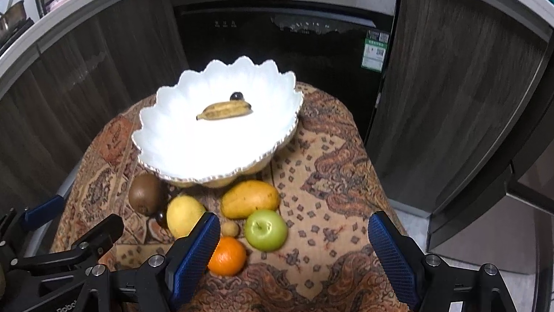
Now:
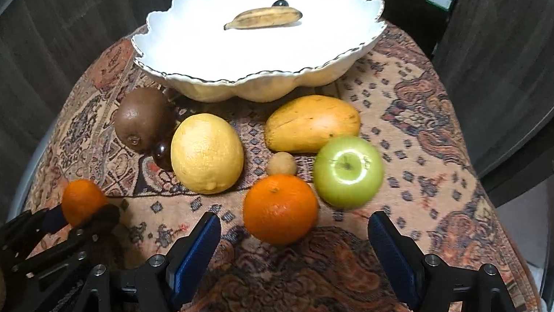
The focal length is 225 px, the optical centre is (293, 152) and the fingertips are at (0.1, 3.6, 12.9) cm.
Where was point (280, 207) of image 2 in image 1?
[222, 254]
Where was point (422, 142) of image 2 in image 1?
[329, 203]
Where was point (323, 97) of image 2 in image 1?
[253, 182]
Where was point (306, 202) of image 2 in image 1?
[238, 249]
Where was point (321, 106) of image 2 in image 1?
[251, 190]
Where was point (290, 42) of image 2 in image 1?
[241, 133]
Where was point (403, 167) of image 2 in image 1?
[312, 223]
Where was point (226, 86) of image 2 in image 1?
[194, 182]
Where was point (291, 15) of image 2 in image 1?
[242, 108]
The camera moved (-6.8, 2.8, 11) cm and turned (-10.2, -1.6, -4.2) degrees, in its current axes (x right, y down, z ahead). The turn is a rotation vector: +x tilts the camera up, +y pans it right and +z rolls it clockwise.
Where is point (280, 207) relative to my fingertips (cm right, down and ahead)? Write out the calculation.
Match in image 1: (222, 254)
Lens distortion: too large to triangulate
Depth by eye ≈ 12.7 cm
Right of the camera = (x - centre x) × depth / focal length = (280 - 293) × 12.7 / 225 = -0.7 cm
Down from the camera = (y - centre y) × depth / focal length = (207 - 152) × 12.7 / 225 = 3.1 cm
From the fingertips = (right, down, depth) - fingertips = (-0.7, 3.1, 12.7) - (0.1, 3.6, 12.9) = (-0.8, -0.5, -0.2) cm
Would closing now pinch that exact spot? yes
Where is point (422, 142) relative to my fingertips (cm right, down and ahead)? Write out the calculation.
Match in image 1: (329, 203)
Lens distortion: too large to triangulate
Depth by eye ≈ 18.7 cm
Right of the camera ≈ 12.1 cm
Down from the camera ≈ -1.0 cm
From the fingertips = (right, down, depth) - fingertips = (12.1, -1.0, 18.7) - (0.1, 3.6, 12.9) = (12.0, -4.6, 5.8) cm
Would closing now pinch that exact spot? no
